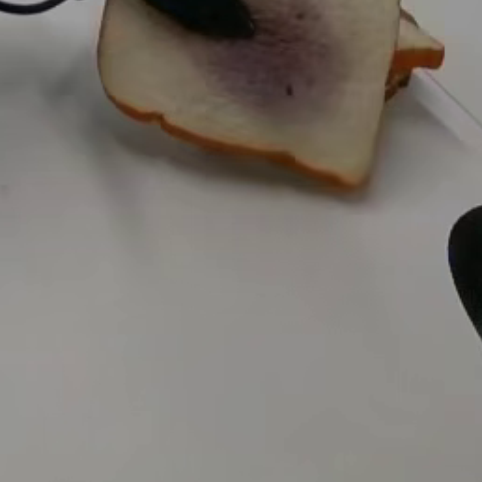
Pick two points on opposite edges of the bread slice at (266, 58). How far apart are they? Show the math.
Physical span ≈ 13.8 cm
Endpoints: (101, 25), (385, 82)
Span in the image = √((385 - 101)² + (82 - 25)²) = 290 px
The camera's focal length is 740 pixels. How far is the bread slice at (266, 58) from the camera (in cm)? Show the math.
Distance from the camera = focal length × physical span / span in the image = 740 × 13.8 / 290 = 35.2 cm
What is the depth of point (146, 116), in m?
0.345
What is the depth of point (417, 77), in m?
0.435
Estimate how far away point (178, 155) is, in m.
0.355
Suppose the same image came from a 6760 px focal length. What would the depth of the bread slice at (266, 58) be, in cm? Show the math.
Distance from the camera = focal length × physical span / span in the image = 6760 × 13.8 / 290 = 321.7 cm
